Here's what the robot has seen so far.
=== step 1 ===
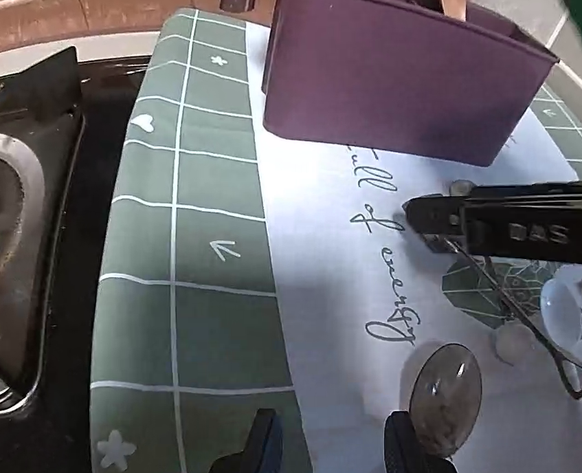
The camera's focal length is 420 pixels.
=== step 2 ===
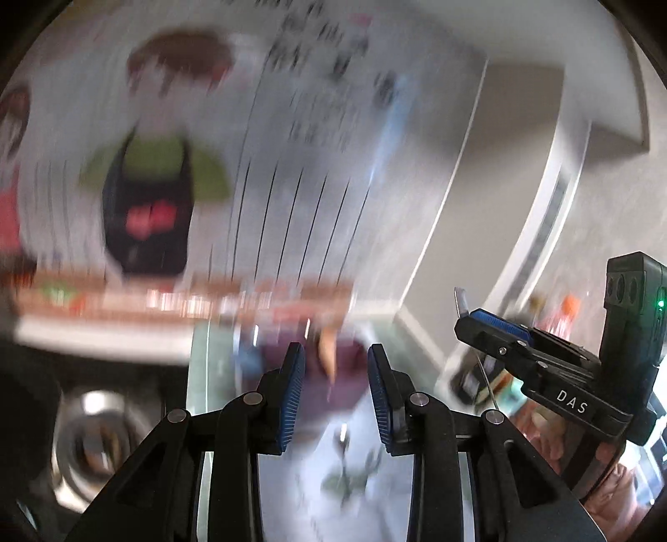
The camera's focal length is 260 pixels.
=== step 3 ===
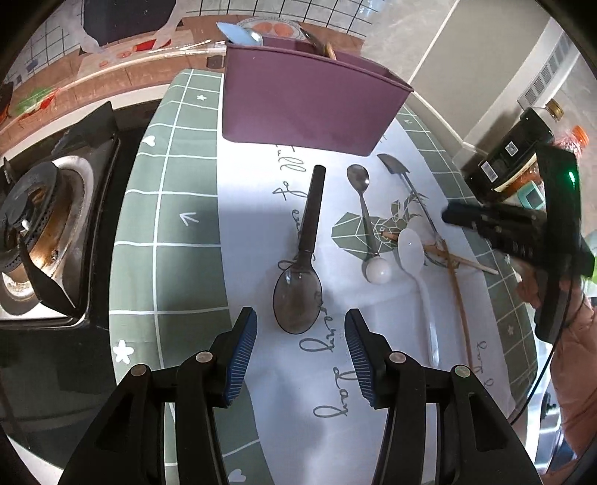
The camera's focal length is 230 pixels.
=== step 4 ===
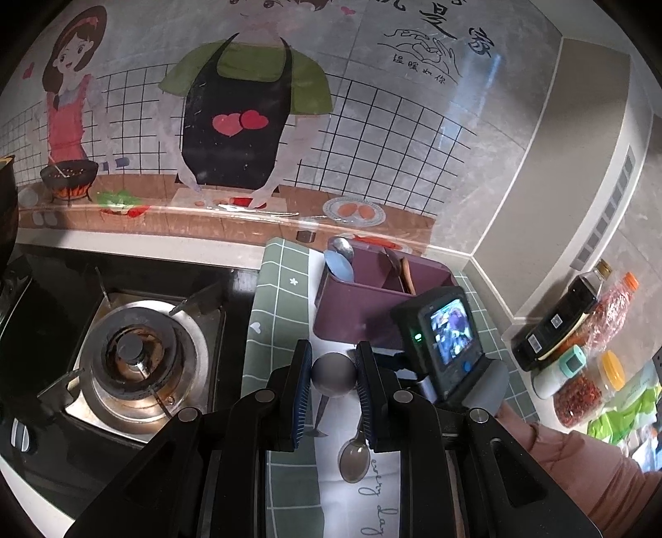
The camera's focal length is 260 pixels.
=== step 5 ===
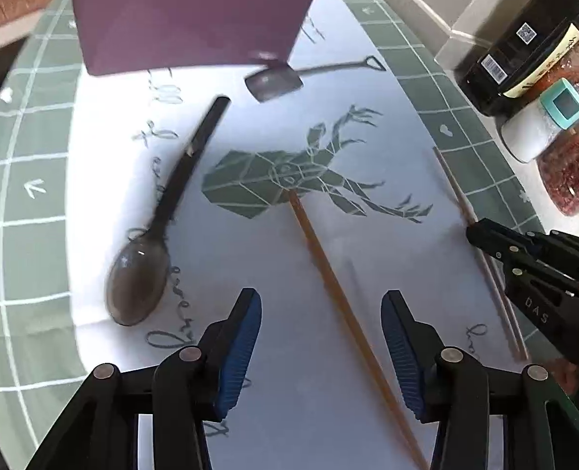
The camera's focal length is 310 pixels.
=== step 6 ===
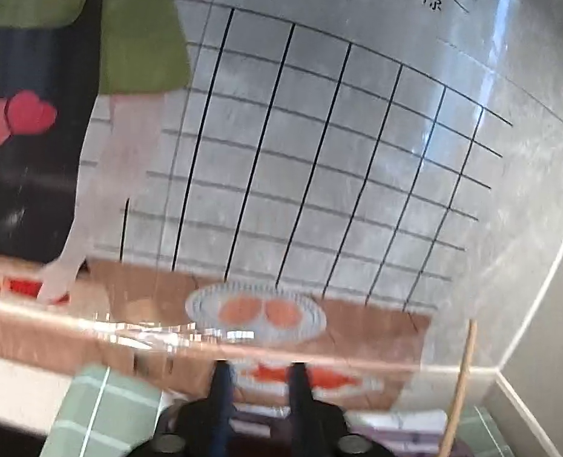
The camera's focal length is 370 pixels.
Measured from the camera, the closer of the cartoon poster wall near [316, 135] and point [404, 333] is the cartoon poster wall near [316, 135].
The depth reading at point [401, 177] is 27.3 centimeters.
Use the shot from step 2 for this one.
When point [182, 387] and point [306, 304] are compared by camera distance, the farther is point [306, 304].
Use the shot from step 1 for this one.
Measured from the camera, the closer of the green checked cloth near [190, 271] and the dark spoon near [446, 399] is the dark spoon.
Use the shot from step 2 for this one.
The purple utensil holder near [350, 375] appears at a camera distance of 31.9 centimeters.
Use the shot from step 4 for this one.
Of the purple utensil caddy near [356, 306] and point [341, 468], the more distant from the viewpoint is the purple utensil caddy near [356, 306].
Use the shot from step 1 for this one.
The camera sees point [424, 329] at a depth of 19.8 centimeters.
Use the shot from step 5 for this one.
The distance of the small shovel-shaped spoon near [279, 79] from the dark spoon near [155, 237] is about 16.1 centimeters.
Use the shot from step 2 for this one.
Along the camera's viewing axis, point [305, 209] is 40.3 centimeters out.
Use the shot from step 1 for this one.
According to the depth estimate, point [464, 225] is 14.9 centimeters from the camera.
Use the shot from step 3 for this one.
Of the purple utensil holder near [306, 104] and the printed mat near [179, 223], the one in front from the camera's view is the printed mat.
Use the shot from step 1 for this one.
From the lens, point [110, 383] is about 13.7 centimeters away.
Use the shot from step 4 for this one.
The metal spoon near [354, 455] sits 22.4 centimeters from the camera.
